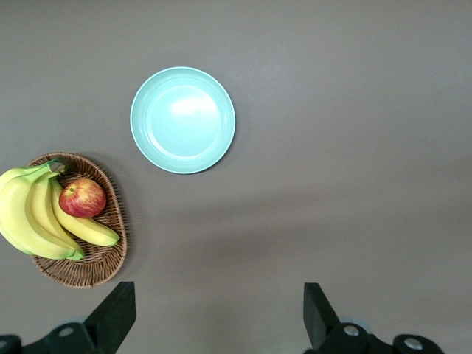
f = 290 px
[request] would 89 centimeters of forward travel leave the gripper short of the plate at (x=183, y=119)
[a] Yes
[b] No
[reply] b
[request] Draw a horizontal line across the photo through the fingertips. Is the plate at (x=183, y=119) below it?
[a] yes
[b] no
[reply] b
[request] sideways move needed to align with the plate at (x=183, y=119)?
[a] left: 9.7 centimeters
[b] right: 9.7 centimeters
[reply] a
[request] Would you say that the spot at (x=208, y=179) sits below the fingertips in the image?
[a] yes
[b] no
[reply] b
